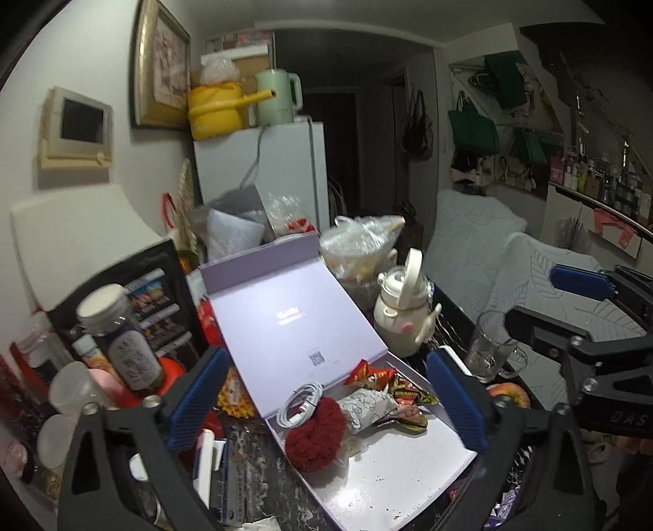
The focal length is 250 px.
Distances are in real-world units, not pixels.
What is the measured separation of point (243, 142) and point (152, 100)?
411 mm

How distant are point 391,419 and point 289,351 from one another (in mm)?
182

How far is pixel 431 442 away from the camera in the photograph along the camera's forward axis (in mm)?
283

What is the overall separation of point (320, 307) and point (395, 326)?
128 mm

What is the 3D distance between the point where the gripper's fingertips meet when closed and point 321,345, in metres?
0.255

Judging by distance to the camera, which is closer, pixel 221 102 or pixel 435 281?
pixel 221 102

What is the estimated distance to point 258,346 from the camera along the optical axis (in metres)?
0.355

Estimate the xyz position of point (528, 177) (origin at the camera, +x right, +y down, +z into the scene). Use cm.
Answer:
(195.5, -94.8, 168.0)

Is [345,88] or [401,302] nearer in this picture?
[401,302]

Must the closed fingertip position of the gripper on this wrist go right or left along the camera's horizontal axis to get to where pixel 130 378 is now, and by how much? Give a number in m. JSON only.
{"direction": "left", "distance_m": 0.202}

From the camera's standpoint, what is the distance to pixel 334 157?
11.433 feet

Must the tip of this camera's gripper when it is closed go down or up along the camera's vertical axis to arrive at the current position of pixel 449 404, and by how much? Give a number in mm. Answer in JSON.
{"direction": "down", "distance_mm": 18}

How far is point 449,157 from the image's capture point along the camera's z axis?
1613mm

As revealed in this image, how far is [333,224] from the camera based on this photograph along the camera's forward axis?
109.8 centimetres

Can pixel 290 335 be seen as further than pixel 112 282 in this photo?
Yes

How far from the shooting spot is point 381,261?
506mm

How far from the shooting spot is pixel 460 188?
171.0 centimetres

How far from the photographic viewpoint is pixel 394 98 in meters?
2.415

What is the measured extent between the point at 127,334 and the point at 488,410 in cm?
27.1

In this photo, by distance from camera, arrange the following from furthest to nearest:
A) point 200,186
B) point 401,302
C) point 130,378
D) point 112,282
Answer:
point 200,186
point 401,302
point 112,282
point 130,378

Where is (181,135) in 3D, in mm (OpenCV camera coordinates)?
(-605, -591, 806)

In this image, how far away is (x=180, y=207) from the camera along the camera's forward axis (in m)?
0.484

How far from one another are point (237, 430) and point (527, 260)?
68.0 cm

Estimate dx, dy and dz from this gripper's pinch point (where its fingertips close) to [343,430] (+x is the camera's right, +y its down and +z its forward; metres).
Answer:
(0.022, 0.150, 0.129)

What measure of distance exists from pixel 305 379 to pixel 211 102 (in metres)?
0.919

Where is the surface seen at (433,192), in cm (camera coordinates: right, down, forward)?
(93.9, -72.8, 194.2)

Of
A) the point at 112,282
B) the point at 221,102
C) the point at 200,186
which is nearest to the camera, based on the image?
the point at 112,282
